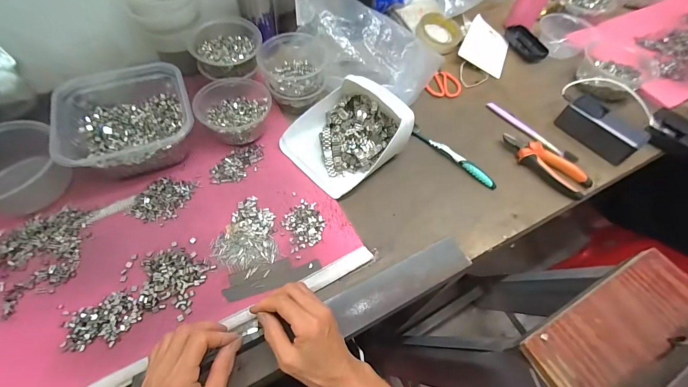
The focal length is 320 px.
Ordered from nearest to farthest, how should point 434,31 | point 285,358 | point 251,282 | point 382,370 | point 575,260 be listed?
1. point 285,358
2. point 251,282
3. point 434,31
4. point 382,370
5. point 575,260

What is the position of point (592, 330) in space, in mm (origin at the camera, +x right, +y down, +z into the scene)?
(341, 188, 439)

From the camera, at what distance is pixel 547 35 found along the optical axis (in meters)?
0.71

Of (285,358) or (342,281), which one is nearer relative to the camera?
(285,358)

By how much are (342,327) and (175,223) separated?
0.27m

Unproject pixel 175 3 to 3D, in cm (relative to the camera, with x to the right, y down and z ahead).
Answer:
(-27.6, -31.2, 52.6)

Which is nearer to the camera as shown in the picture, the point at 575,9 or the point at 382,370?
the point at 575,9

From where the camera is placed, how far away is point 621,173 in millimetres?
551

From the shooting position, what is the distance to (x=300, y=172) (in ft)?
1.64

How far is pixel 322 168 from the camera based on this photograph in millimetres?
506

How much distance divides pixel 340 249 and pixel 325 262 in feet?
0.09

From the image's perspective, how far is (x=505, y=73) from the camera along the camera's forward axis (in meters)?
0.68

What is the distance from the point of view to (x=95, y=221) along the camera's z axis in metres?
0.43

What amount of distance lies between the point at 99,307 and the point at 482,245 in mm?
494

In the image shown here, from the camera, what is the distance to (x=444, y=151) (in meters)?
0.54

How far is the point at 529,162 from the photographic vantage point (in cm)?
53.7

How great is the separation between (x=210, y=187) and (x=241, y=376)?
257mm

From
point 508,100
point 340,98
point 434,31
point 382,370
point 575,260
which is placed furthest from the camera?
point 575,260

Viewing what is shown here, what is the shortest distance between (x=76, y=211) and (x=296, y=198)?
0.29m

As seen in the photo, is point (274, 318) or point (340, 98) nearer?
point (274, 318)

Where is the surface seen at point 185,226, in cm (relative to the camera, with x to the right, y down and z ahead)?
(-21.6, 4.4, 43.7)

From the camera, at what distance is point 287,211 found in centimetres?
45.9

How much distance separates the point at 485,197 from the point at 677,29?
76.4cm
